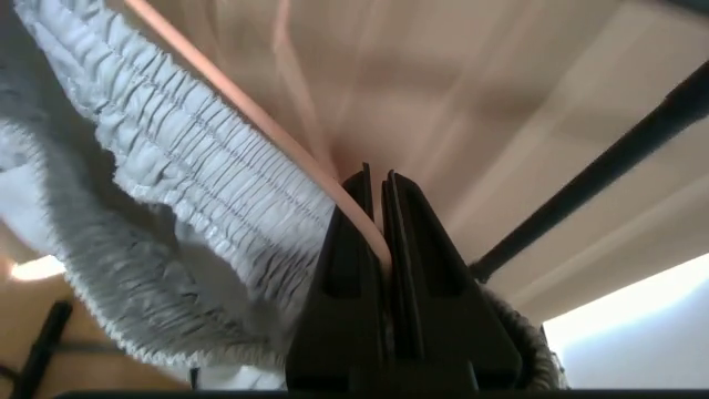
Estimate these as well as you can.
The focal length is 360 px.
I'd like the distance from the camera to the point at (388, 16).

Close to 40.6 cm.

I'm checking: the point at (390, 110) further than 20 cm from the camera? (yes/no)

Yes.

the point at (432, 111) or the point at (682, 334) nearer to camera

The closer one is the point at (432, 111).

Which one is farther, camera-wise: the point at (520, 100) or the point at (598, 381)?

the point at (598, 381)

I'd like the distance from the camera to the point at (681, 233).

That's 71.7 cm.

